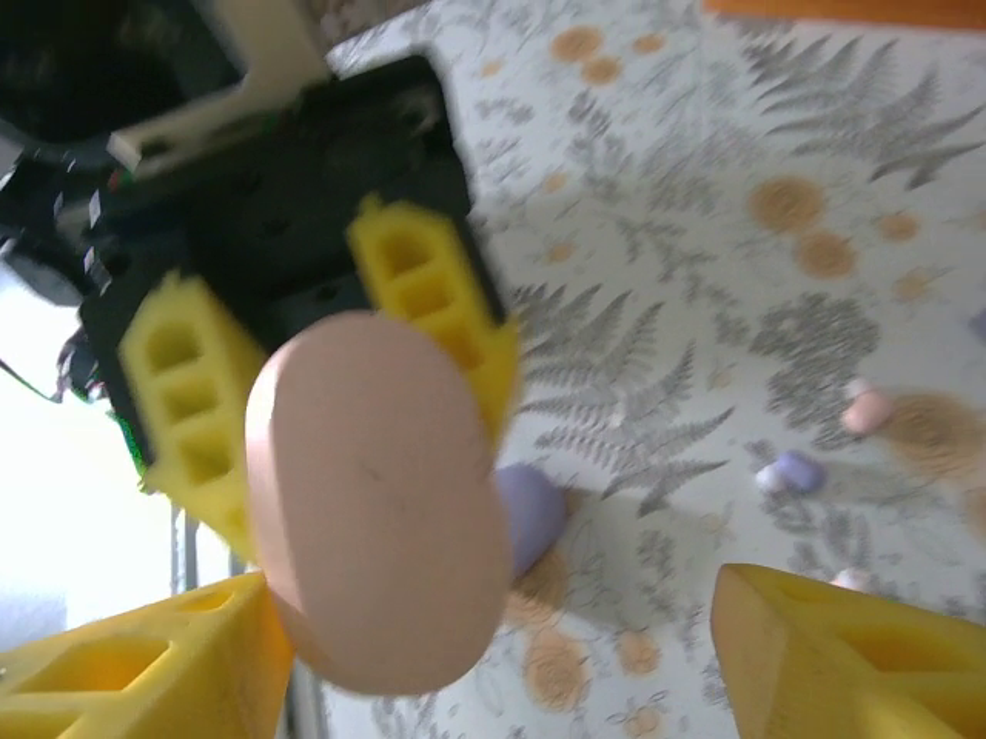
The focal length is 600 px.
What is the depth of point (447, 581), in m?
0.090
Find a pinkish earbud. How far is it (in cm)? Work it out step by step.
Position in the image: (868, 408)
Edge pixels: (855, 433), (877, 389)
Span in the image = √((877 - 855)² + (433 - 389)²) = 49 px
Physical span ≈ 2.2 cm
Depth = focal length · physical span / span in the image = 600 · 2.2 / 49 = 26.9 cm
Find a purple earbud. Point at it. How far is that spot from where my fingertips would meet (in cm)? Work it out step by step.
Where the fingertips would meet: at (505, 598), depth ≈ 9.3 cm
Purple earbud: at (794, 470), depth ≈ 26.4 cm
Ahead = object depth - fingertip depth = 26.4 - 9.3 = 17.1 cm
Right of the fingertips ≈ 13.0 cm
Down from the fingertips ≈ 0.9 cm
Distance = √(ahead² + right² + down²) = √(17.1² + 13.0² + 0.9²) = 21.5 cm
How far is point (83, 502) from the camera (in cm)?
39.0
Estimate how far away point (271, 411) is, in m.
0.083
